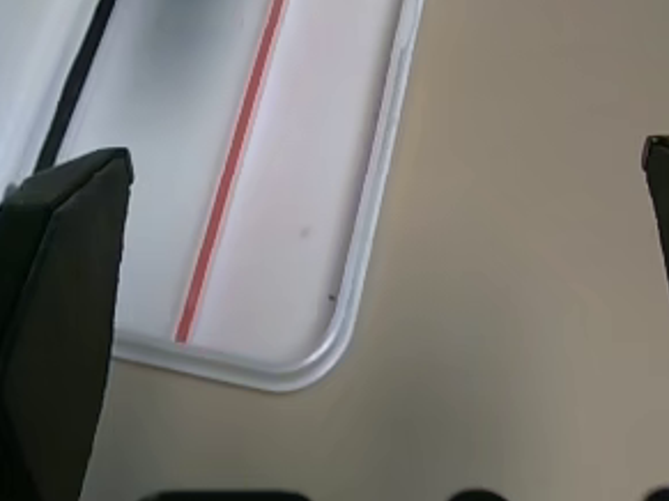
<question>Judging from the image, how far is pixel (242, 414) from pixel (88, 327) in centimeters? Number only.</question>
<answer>10.6</answer>
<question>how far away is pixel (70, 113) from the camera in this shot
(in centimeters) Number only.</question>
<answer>23.3</answer>
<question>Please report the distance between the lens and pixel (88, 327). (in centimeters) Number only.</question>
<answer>10.8</answer>
